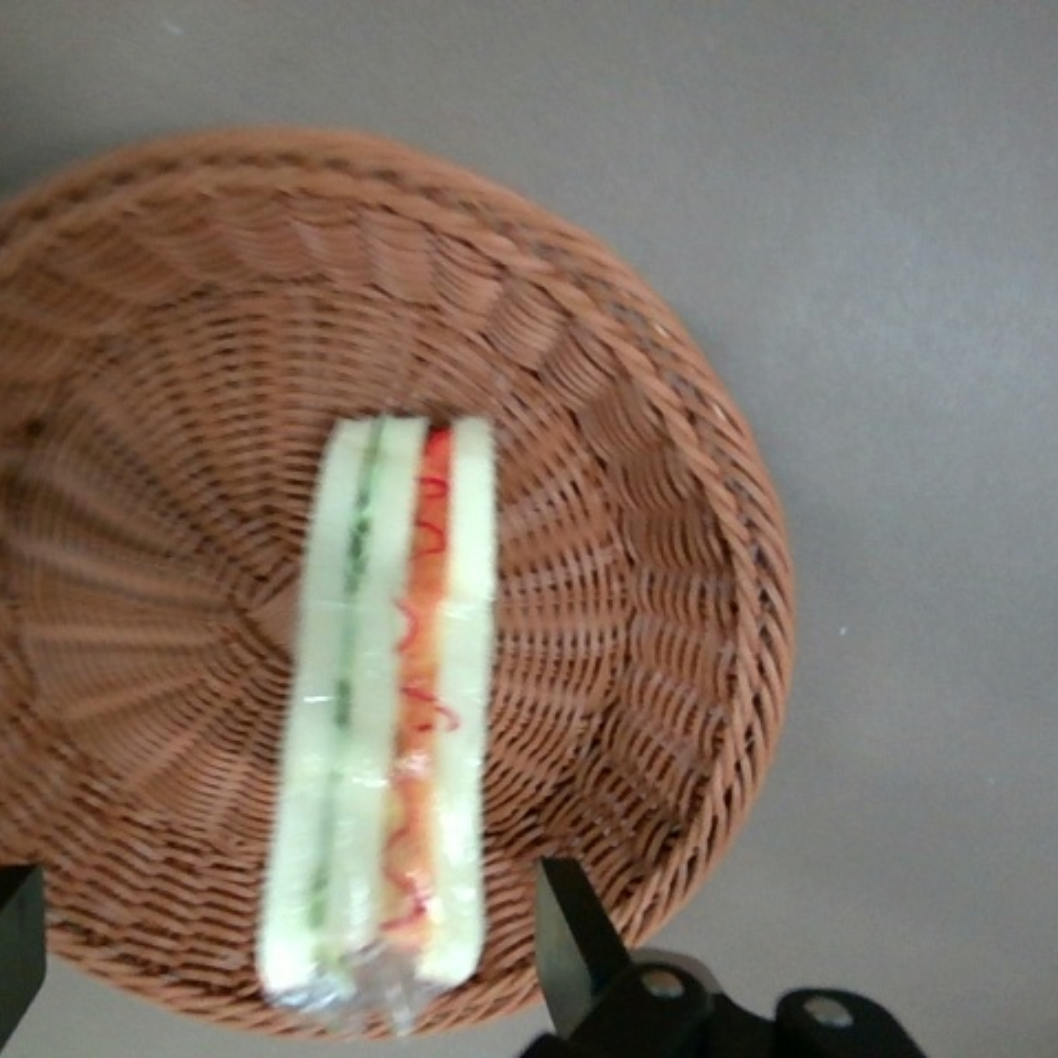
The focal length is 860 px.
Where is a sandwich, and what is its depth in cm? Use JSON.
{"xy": [382, 704], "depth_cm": 21.3}
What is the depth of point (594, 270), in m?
0.210
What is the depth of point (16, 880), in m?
0.147
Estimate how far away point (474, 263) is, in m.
0.222
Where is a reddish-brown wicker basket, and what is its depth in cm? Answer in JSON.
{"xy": [73, 483], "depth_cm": 28.4}
